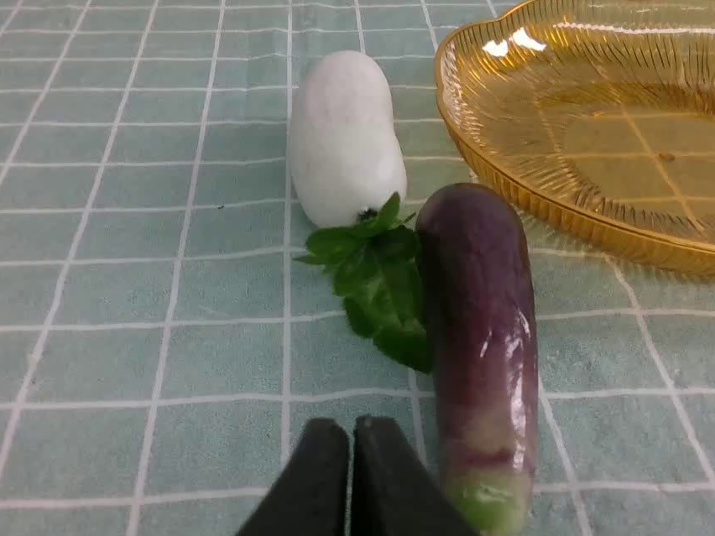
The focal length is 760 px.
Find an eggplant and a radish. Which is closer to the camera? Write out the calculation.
Eggplant: pixel (472, 237), depth ≈ 26.8 cm
Radish: pixel (345, 156), depth ≈ 29.8 cm
Compare the depths: 26.8 < 29.8
Answer: eggplant
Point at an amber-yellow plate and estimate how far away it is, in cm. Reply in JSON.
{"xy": [658, 116], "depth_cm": 41.8}
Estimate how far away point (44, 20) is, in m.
0.51
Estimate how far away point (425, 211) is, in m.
0.29
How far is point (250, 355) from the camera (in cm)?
28.6
